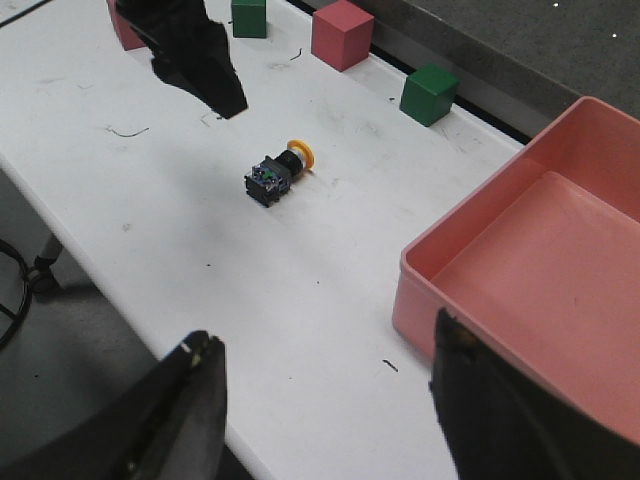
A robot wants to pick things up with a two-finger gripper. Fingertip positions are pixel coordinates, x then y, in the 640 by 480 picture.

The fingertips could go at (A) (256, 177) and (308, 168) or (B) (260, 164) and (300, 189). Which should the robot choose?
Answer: B

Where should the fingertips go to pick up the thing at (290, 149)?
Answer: [[255, 155], [313, 187]]

